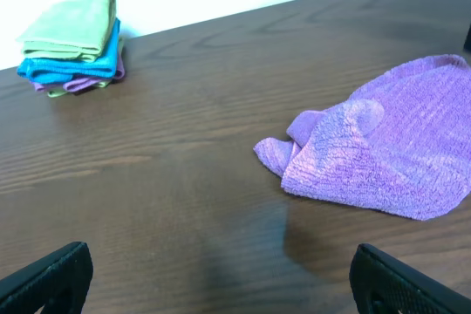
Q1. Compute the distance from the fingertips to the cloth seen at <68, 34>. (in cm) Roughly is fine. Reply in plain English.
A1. From the end effector fingertips to the cloth seen at <68, 34> it is 41cm.

